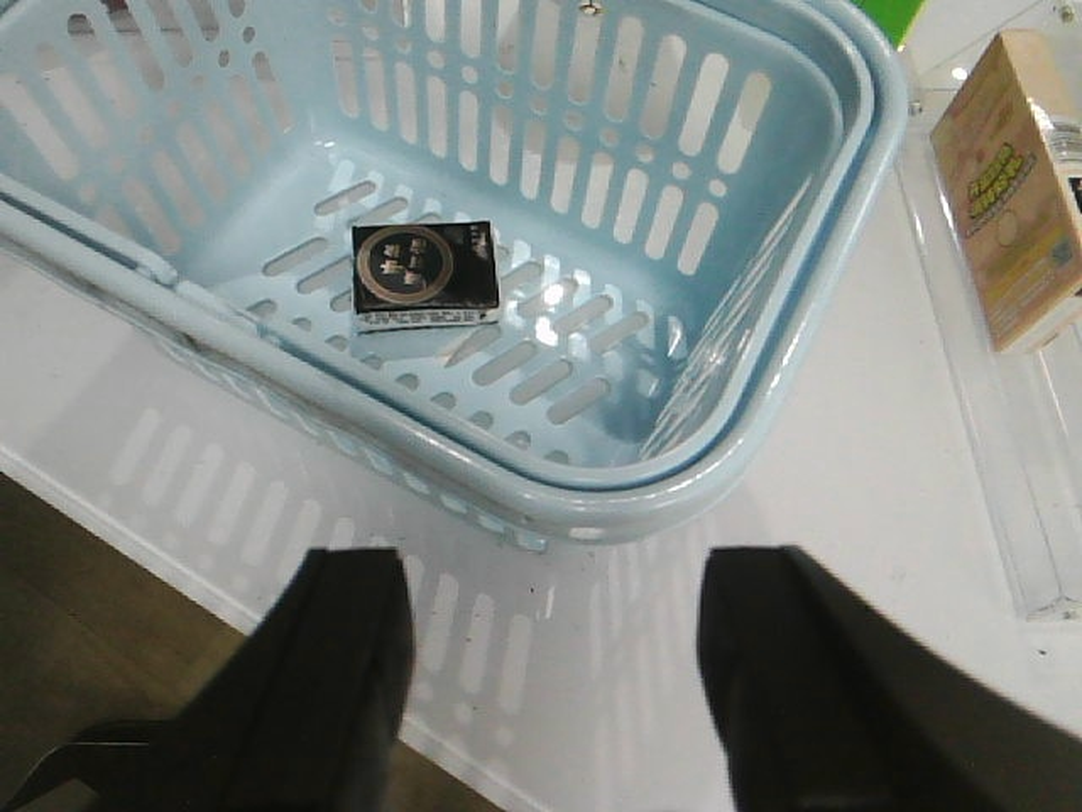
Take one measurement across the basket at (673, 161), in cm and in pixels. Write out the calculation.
True span ≈ 23.9 cm
Edge pixels: (53, 272), (837, 272)
Apparent span = 837 − 53 = 784 px
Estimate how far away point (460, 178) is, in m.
0.474
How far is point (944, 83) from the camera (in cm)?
52.4
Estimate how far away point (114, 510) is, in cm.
40.0
